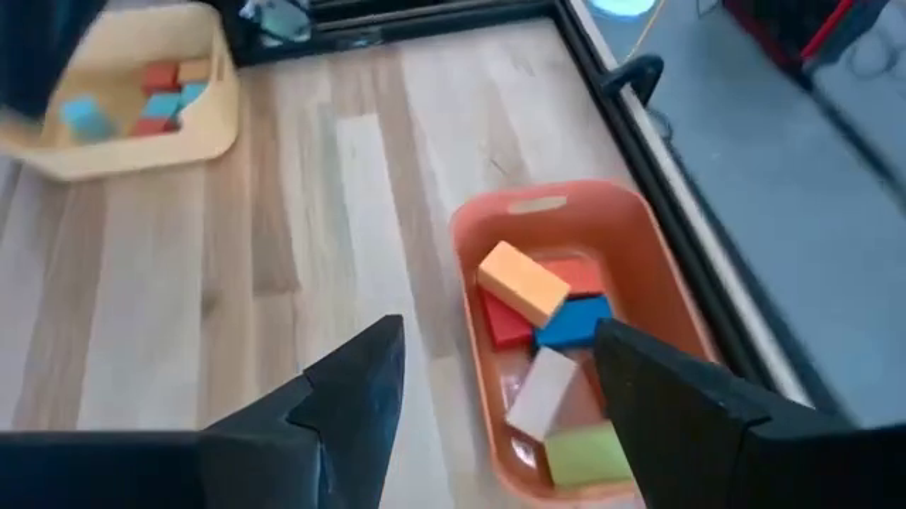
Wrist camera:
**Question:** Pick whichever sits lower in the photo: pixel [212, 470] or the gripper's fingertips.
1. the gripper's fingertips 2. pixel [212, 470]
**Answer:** 2. pixel [212, 470]

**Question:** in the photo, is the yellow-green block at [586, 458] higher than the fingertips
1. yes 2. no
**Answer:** 2. no

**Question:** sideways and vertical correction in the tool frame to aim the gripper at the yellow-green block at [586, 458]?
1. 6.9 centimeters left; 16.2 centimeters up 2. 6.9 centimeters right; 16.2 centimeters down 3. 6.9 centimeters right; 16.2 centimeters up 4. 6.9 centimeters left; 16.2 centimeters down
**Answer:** 2. 6.9 centimeters right; 16.2 centimeters down

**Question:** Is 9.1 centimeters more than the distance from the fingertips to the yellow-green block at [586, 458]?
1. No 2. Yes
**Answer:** 1. No

